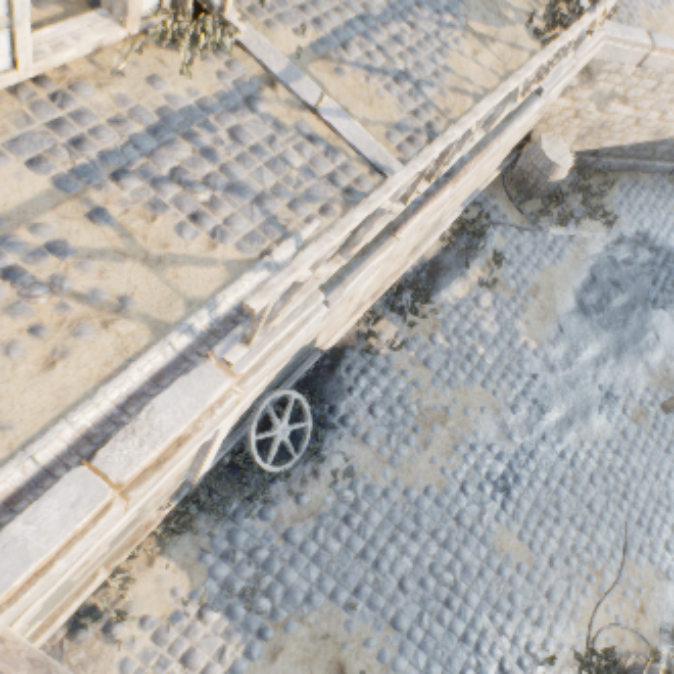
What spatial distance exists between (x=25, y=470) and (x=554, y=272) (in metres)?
11.3

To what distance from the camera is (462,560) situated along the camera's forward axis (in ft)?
32.1

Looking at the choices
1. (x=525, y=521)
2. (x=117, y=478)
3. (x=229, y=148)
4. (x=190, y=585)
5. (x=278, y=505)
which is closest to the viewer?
(x=117, y=478)

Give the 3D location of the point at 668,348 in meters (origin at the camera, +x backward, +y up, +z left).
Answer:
(-14.02, -0.25, -7.61)

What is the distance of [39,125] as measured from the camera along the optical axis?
23.5 ft

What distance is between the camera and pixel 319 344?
10191 mm

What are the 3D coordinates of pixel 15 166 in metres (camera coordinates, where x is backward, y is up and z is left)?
(-6.83, 1.50, 2.87)

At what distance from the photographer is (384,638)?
883cm

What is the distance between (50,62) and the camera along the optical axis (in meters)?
7.45

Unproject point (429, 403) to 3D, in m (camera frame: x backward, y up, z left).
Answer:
(-11.08, -1.17, -1.64)

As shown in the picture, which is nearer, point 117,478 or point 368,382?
point 117,478

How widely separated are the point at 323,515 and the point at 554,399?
17.4 ft

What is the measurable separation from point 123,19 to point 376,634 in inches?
318

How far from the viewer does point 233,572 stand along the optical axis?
8.69 meters

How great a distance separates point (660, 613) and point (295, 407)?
7.43 metres

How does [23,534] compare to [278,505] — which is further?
[278,505]

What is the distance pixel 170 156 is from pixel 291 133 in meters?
1.52

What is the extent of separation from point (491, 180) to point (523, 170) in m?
0.93

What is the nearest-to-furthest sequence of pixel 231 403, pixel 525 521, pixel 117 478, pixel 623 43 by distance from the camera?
pixel 117 478
pixel 231 403
pixel 525 521
pixel 623 43

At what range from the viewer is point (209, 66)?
8.37 meters

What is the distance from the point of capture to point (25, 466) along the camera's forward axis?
544 centimetres

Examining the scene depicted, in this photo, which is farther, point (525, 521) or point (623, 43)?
point (623, 43)

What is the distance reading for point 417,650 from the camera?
8872 mm
